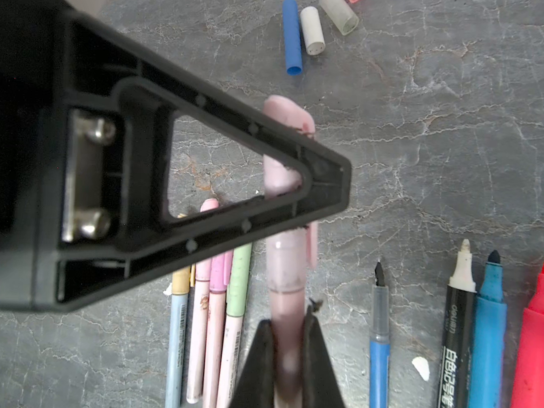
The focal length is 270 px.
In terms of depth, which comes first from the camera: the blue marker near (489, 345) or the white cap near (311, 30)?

blue marker

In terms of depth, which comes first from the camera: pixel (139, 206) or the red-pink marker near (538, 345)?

pixel (139, 206)

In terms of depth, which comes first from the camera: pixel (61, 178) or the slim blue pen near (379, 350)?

pixel (61, 178)

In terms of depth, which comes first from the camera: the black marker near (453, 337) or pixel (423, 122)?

black marker near (453, 337)

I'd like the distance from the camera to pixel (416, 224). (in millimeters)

177

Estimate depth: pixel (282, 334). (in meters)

0.088

